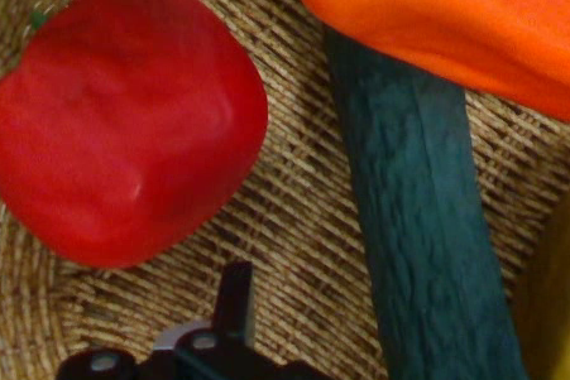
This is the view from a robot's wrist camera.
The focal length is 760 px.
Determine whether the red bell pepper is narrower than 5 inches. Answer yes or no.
Yes

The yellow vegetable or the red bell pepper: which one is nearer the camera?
The red bell pepper

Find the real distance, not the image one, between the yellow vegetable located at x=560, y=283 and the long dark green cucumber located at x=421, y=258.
1.8 inches

